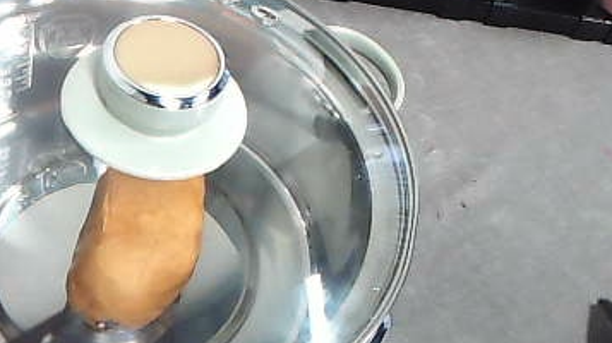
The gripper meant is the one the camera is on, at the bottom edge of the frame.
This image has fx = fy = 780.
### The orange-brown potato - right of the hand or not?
Nope.

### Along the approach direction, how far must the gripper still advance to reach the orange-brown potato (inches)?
7.8

